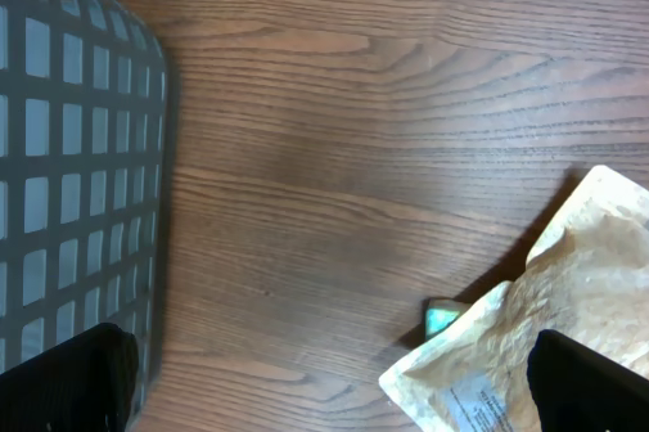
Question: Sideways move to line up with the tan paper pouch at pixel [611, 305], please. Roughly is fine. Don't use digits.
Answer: Right: sixteen centimetres

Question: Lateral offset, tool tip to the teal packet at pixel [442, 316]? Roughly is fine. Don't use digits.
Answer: Right: nine centimetres

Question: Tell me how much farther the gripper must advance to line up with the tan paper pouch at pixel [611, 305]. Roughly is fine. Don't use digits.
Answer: Eleven centimetres

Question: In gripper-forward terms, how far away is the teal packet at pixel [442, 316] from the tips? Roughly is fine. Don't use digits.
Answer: Seventeen centimetres

